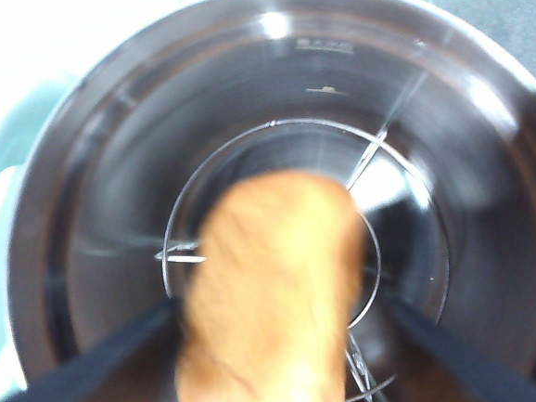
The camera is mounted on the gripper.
How far away from the fingertips is the orange-brown potato located at x=272, y=294? 0.7 in
